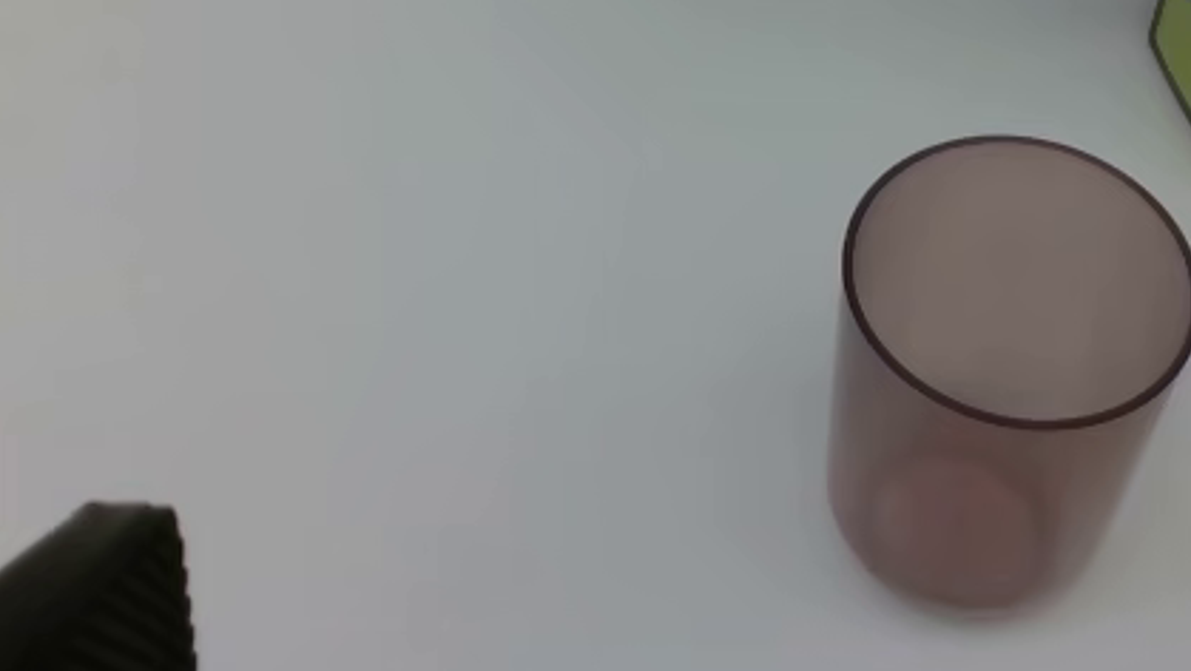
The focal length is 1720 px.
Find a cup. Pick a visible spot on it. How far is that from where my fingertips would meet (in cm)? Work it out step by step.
Where the fingertips would meet: pixel (753, 548), depth ~ 12.4 cm
Cup: pixel (1021, 288), depth ~ 37.9 cm
Ahead = object depth - fingertip depth = 37.9 - 12.4 = 25.5 cm
Right of the fingertips ~ 6.6 cm
Down from the fingertips ~ 0.5 cm
Total distance = sqrt(ahead**2 + right**2 + down**2) = sqrt(25.5**2 + 6.6**2 + 0.5**2) = 26.3 cm
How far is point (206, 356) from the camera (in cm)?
41.9
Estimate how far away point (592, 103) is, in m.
0.477
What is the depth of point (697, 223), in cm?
45.0
